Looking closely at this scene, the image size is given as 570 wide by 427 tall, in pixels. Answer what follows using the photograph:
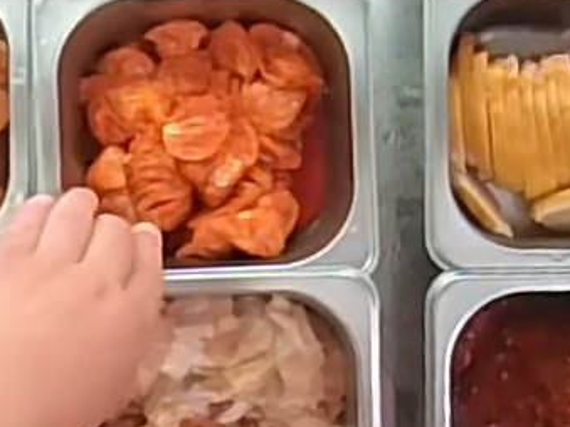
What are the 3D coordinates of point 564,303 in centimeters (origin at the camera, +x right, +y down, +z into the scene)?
(15.9, 5.1, 62.2)

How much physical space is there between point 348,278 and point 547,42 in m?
0.196

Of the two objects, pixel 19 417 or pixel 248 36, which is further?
pixel 248 36

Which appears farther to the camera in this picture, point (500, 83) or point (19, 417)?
point (500, 83)

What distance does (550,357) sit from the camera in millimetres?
606

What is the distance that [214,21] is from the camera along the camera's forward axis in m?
0.622

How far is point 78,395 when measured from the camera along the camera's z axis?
19.19 inches

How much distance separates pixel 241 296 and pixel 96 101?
0.134 metres

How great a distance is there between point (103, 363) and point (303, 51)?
0.735 ft

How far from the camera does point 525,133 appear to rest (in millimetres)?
613

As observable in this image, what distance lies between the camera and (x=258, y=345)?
0.620m

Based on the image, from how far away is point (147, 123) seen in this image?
2.016ft

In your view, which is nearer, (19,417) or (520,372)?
(19,417)

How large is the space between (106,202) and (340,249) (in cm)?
13.2

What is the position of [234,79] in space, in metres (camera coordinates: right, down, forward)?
(-0.027, -0.074, 0.615)

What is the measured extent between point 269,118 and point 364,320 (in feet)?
0.411

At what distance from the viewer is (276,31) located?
623 millimetres

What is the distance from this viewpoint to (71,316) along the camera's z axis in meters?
0.488

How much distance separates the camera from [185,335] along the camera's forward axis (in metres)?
0.621

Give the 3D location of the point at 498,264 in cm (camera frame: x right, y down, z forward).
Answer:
(11.4, 2.7, 58.5)

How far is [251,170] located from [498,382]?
0.183 metres
